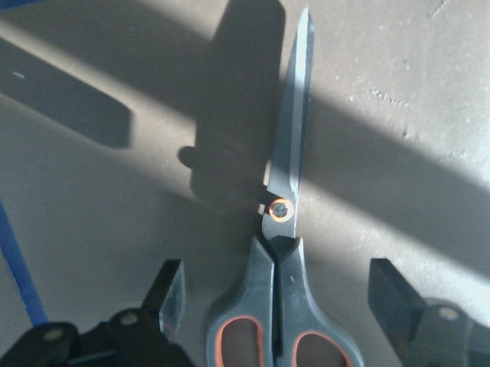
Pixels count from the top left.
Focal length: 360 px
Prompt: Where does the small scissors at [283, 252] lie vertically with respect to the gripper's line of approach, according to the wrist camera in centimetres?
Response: up by 0.6

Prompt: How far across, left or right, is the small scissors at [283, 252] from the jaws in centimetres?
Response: right by 0.3

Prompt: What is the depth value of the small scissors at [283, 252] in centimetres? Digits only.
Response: 16.2

